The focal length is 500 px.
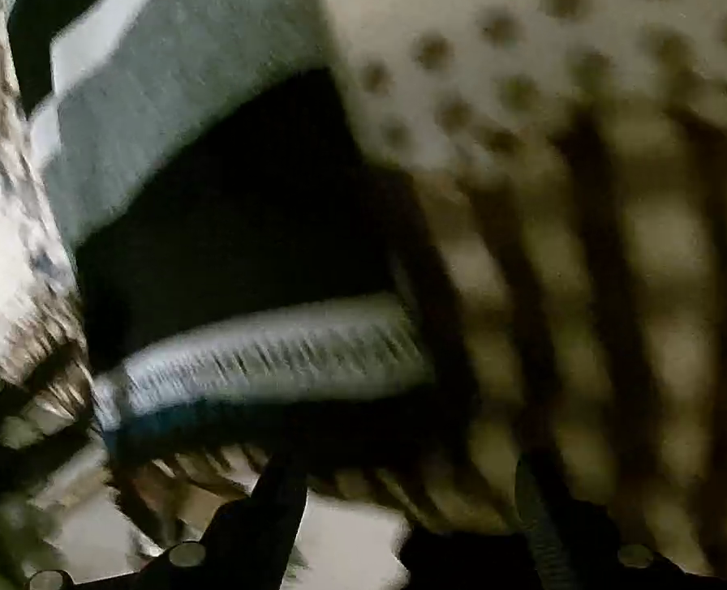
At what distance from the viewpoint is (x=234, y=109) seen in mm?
147

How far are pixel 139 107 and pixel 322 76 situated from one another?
90mm

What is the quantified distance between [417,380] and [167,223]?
0.113 meters

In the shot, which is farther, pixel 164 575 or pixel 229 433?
pixel 229 433

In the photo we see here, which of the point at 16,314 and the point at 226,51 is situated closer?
the point at 226,51

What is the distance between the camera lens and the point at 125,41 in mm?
166

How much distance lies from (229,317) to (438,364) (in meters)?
0.078

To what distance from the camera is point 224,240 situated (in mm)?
167

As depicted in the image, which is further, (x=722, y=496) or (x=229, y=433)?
(x=229, y=433)

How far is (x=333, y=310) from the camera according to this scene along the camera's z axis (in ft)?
0.487

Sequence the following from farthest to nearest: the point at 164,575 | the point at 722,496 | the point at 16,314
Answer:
the point at 16,314 → the point at 722,496 → the point at 164,575

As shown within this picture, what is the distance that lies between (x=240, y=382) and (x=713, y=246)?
0.157 meters

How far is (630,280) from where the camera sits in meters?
0.102

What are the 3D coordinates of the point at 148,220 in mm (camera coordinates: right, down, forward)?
(-88, -31, 190)

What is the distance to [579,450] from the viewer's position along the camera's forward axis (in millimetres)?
123

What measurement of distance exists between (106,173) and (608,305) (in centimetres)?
20.4

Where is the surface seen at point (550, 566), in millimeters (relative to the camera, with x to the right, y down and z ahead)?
(36, 54, 84)

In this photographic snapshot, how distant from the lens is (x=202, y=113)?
155 millimetres

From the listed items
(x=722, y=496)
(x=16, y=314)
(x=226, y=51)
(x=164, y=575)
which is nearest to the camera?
(x=164, y=575)

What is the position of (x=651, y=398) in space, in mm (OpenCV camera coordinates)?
(70, 25, 106)

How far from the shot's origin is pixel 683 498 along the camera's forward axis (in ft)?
0.350

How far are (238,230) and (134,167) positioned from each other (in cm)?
6.6

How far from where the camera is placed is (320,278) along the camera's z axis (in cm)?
14.9
